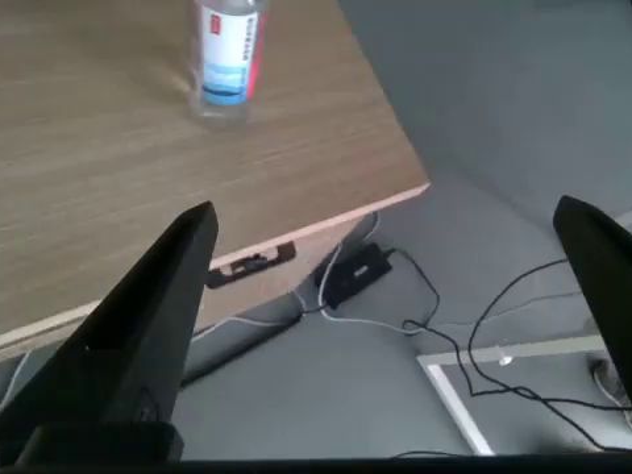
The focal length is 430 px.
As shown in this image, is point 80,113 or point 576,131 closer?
point 80,113

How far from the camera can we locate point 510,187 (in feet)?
4.76

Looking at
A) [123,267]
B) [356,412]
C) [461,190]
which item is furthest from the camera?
[461,190]

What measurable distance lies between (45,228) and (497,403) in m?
1.22

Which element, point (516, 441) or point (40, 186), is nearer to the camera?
point (40, 186)

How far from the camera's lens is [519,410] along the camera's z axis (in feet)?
3.91

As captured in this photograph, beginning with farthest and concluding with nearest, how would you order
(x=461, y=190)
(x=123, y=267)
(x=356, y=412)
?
(x=461, y=190), (x=356, y=412), (x=123, y=267)

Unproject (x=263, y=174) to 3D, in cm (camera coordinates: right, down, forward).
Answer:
(-4.6, -5.7, 39.3)

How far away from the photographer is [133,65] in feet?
1.29

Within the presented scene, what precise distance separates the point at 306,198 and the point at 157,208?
0.13 metres

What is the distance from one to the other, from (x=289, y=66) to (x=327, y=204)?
15.5 centimetres

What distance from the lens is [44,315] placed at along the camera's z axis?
318mm

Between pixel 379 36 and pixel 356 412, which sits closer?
pixel 356 412

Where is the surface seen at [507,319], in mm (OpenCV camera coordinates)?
(593, 254, 1264)

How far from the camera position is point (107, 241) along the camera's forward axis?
34.3 centimetres

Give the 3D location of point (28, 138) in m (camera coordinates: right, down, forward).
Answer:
(-0.227, -0.078, 0.353)

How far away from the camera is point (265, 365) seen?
1043 mm

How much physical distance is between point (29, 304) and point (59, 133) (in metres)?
0.14

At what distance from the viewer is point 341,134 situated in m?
0.43

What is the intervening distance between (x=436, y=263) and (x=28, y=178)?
110.8cm

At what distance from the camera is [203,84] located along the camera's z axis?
1.142 ft

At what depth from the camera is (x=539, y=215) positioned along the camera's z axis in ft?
4.71
